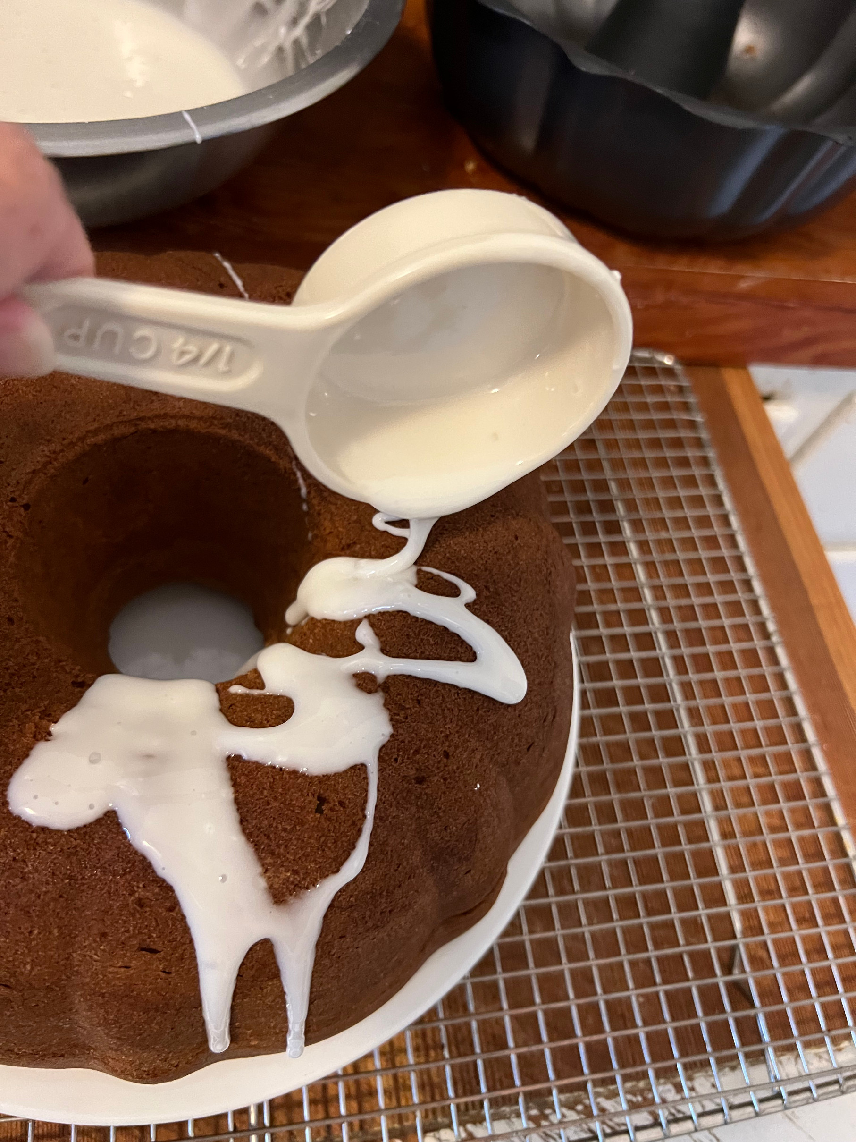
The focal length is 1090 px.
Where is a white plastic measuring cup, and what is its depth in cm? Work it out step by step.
Location: (386, 350)
Edge pixels: (57, 350), (628, 345)
Apparent size = √((628 − 57)² + (350 − 345)²) = 571 px
Real size ≈ 11.3 cm
Depth = focal length × real size ÷ apparent size = 1090 × 11.3 ÷ 571 = 21.6 cm
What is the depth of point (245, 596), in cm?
30.2
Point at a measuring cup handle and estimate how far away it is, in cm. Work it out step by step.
Location: (154, 337)
Edge pixels: (24, 298), (280, 358)
Apparent size = √((280 − 24)² + (358 − 298)²) = 263 px
Real size ≈ 4.6 cm
Depth = focal length × real size ÷ apparent size = 1090 × 4.6 ÷ 263 = 19.1 cm
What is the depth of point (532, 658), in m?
0.247
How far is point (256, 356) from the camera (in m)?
0.200
